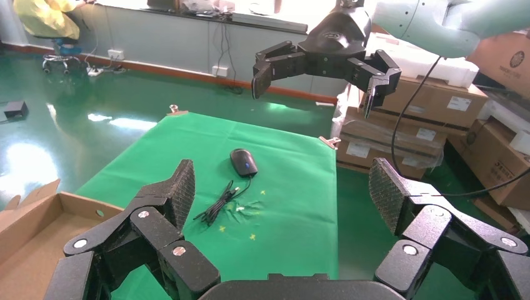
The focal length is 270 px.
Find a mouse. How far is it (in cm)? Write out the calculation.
Location: (243, 162)
Endpoints: (233, 167), (253, 158)
Size in pixels = sqrt((253 - 233)^2 + (167 - 158)^2) = 22 px
True size ≈ 5.7 cm
Distance = focal length * true size / size in pixels = 270 * 5.7 / 22 = 70.0 cm
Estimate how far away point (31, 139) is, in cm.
197.5
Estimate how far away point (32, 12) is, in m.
2.522
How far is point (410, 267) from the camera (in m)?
0.079
